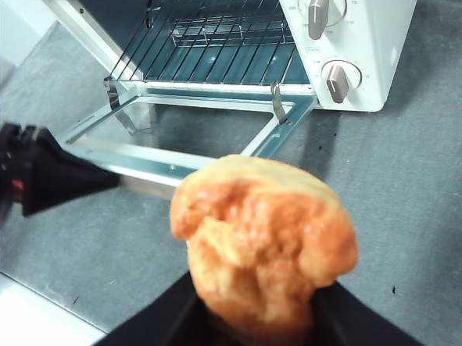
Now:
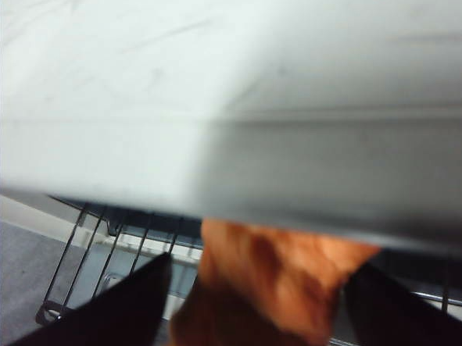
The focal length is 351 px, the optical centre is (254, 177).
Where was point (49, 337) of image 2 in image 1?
on the gripper
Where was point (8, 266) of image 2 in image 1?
[67, 118]
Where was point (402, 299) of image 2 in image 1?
on the gripper
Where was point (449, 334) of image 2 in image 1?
on the gripper
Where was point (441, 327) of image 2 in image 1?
on the gripper
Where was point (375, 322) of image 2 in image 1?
on the gripper
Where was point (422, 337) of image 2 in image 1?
on the gripper
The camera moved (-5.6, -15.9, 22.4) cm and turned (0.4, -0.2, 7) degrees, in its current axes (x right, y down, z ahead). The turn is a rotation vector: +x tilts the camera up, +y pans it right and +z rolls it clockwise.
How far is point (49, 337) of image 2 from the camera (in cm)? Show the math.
Same point in image 1: it moves with the camera, so can't triangulate
Depth ≈ 7.3 cm
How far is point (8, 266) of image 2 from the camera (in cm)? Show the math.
Same point in image 1: (67, 118)
Lens distortion: small
Without the rotation = (67, 118) rotated by (-0.4, 0.2, -7) degrees = (63, 144)
Parallax in y = 144 − 266 = -122 px
Pixels from centre = 144 − 177 = -33 px
Depth = (focal length × move down − pixels from centre × move ahead) ÷ parallax = (351 × (-15.9) − (-33) × 22.4) ÷ (-122) = (-5580.9 − (-739.2)) ÷ (-122) = -4841.7 ÷ (-122) = 39.7 cm
